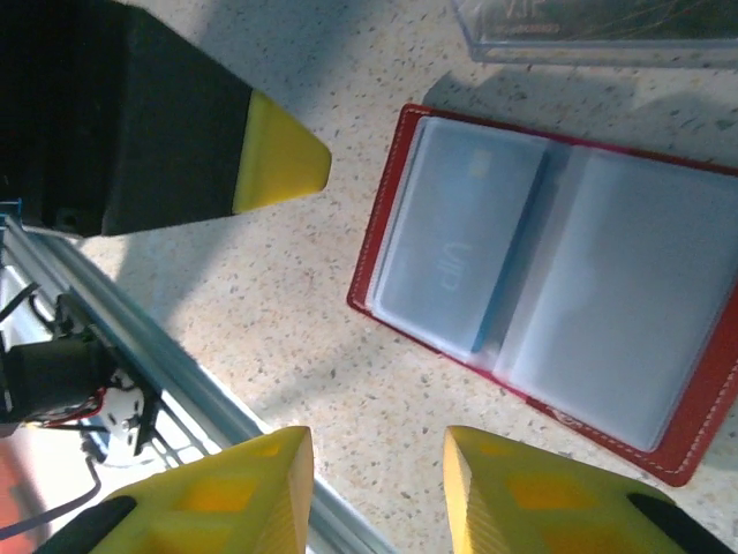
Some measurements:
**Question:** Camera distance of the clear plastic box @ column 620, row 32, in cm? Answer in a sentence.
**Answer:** In camera coordinates, the clear plastic box @ column 620, row 32 has a depth of 15.8cm.

